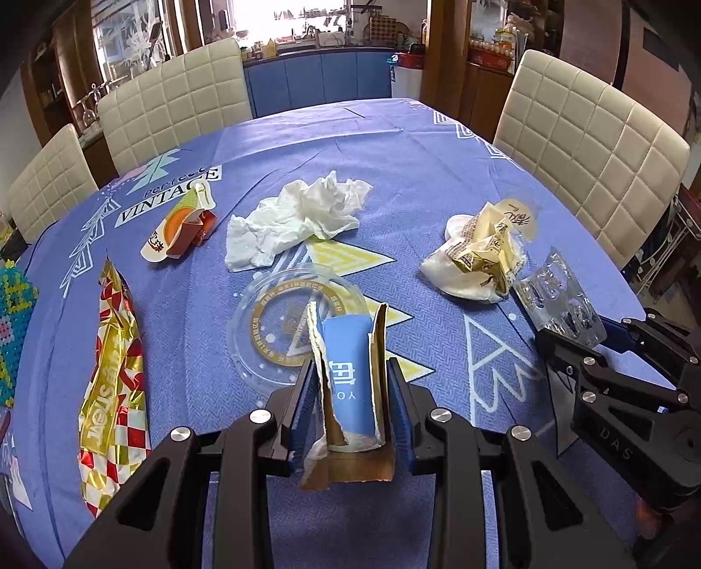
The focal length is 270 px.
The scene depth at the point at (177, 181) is 11 inches.
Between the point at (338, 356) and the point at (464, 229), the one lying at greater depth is the point at (464, 229).
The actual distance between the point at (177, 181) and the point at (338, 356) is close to 13 inches.
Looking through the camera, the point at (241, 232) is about 7 inches away.
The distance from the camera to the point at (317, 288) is 7 inches.
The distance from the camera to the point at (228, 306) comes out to 7 inches.
